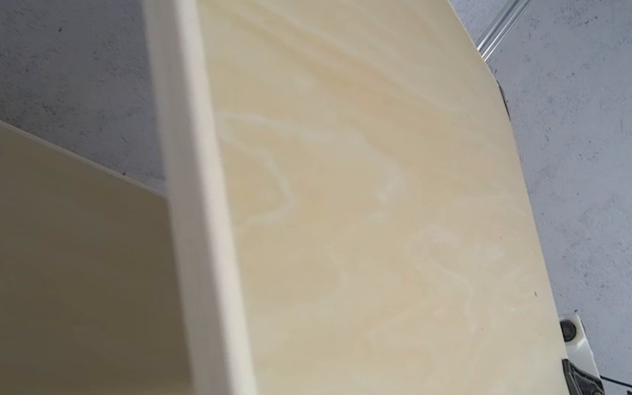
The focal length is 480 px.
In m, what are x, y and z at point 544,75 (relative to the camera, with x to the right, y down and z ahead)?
(0.449, -0.221, 0.886)

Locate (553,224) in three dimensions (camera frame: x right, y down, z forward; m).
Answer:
(0.448, 0.048, 0.849)

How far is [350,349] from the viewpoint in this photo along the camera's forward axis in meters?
0.087

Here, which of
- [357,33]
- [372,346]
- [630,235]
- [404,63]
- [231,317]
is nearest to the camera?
[231,317]

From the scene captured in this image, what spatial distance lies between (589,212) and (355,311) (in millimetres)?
877

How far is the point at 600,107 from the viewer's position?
2.699 feet

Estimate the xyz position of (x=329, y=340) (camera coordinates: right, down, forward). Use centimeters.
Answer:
(0.3, 2.3, 8.1)

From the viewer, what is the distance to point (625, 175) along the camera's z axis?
790 millimetres

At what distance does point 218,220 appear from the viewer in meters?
0.065

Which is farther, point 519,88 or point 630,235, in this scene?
point 519,88

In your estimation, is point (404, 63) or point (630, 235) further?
point (630, 235)

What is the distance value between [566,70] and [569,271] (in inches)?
13.97

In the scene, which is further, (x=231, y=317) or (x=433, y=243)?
(x=433, y=243)

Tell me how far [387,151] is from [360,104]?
0.016 m

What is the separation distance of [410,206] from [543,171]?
84.4 centimetres

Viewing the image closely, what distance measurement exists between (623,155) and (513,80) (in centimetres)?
24.5

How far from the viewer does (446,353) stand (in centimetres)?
13.1

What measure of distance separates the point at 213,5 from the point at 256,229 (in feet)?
0.104

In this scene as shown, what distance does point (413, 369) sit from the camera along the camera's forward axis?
10.9 cm

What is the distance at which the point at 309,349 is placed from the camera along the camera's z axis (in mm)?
76

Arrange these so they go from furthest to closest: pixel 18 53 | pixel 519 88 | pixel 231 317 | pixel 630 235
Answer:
pixel 519 88 → pixel 630 235 → pixel 18 53 → pixel 231 317

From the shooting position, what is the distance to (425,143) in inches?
6.26

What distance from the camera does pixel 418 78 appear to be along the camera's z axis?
0.555 ft
